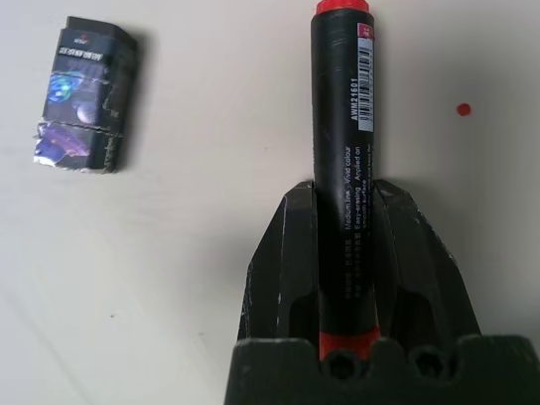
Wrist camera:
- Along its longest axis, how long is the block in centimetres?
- 4.2 cm
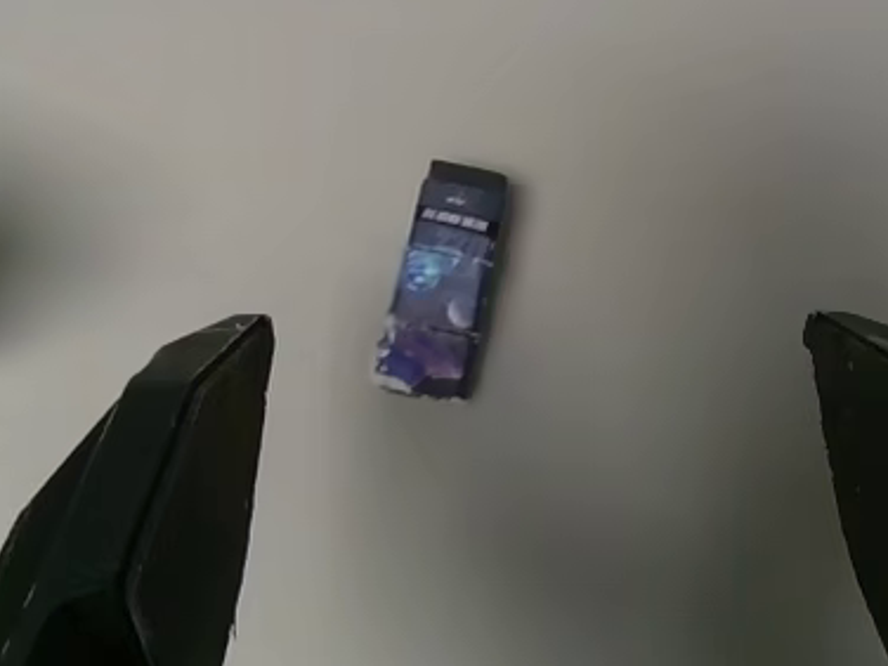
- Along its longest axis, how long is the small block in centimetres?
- 4.2 cm
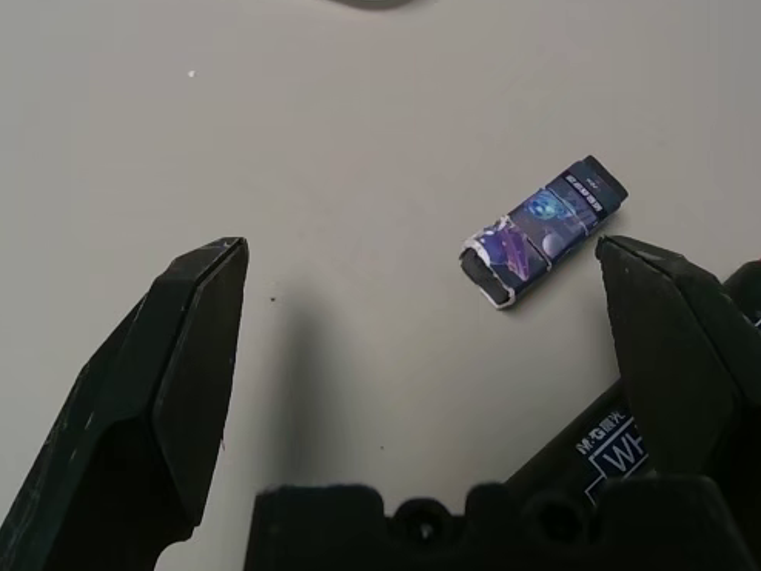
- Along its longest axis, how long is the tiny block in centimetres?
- 4.5 cm
